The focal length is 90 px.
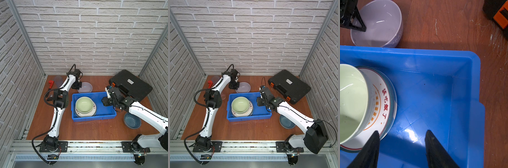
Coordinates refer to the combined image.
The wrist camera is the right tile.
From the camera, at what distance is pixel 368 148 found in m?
0.063

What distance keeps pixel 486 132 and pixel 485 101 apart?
2.55 inches

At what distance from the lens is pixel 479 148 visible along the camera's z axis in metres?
0.151

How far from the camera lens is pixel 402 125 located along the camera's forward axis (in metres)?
0.242

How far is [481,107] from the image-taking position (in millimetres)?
161

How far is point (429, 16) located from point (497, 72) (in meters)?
0.238

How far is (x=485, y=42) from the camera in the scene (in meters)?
0.288

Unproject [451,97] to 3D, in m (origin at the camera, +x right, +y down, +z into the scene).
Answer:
(0.062, 0.031, 0.255)

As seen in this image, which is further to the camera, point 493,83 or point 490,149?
point 493,83

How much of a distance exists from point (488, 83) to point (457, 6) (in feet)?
0.761

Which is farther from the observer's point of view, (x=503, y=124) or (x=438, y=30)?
(x=438, y=30)

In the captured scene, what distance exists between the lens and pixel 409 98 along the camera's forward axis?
255 mm

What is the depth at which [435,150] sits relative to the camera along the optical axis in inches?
2.85

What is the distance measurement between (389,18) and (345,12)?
0.456 ft

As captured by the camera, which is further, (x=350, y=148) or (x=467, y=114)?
(x=350, y=148)

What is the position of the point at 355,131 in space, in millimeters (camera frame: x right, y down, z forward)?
(-120, 79, 145)

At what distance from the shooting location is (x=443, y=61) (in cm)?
19.5
